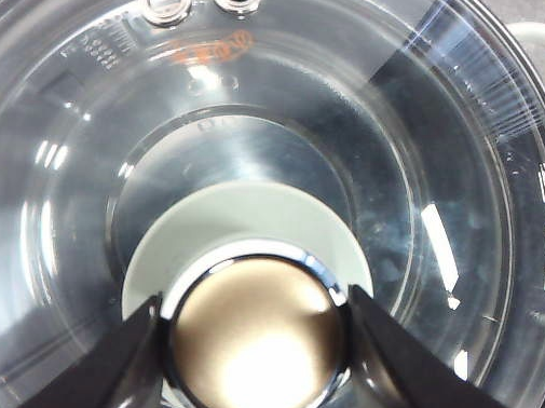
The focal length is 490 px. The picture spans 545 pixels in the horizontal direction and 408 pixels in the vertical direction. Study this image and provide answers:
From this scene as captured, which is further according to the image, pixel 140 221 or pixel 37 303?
pixel 140 221

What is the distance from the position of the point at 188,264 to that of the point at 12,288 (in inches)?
5.24

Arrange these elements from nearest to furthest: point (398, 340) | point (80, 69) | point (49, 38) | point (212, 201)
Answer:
point (398, 340) → point (212, 201) → point (49, 38) → point (80, 69)

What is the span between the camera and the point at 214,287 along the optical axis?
0.374 feet

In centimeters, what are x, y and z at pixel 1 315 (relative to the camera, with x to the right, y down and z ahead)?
(-11.3, 4.7, 20.5)

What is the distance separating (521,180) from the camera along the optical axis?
18.5 centimetres

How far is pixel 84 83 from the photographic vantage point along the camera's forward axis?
0.194 m

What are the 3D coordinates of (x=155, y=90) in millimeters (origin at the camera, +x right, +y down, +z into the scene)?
(-54, -53, 225)

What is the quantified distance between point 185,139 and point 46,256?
0.092 metres

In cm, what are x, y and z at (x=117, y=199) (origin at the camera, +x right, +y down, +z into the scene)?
(-8.5, -0.3, 26.6)

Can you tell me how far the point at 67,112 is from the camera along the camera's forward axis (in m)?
0.202

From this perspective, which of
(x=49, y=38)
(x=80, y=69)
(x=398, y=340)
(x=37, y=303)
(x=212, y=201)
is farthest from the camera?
(x=37, y=303)

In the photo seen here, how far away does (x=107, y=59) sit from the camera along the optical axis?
18.8cm

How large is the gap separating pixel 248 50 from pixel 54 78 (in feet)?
0.263

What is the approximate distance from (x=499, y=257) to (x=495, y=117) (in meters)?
0.055

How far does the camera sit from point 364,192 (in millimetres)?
277

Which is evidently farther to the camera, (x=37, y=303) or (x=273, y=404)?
(x=37, y=303)

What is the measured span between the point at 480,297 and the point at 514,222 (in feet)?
0.117

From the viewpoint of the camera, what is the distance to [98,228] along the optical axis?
262 millimetres

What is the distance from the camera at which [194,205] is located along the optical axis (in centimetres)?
13.9

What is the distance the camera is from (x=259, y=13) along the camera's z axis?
182 mm

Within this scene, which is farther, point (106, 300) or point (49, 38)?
point (106, 300)
